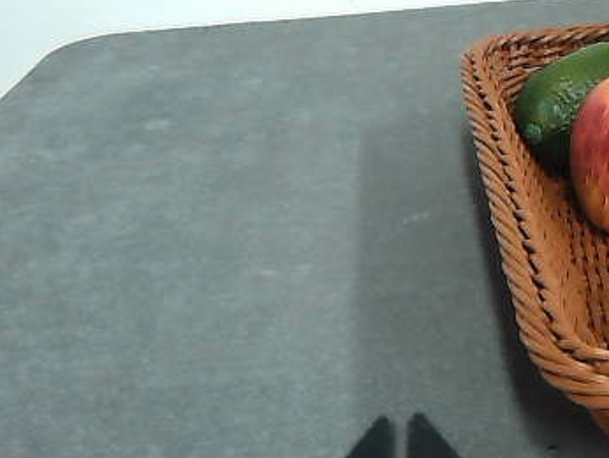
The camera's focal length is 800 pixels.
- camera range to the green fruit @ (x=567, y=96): 36.8 cm.
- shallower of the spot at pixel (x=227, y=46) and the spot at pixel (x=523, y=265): The spot at pixel (x=523, y=265).
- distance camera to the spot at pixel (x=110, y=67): 66.0 cm.
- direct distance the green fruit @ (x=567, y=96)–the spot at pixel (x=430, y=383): 16.1 cm.
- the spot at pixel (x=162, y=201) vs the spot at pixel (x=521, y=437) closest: The spot at pixel (x=521, y=437).
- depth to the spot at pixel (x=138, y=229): 42.5 cm.
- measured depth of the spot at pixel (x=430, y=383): 29.6 cm.
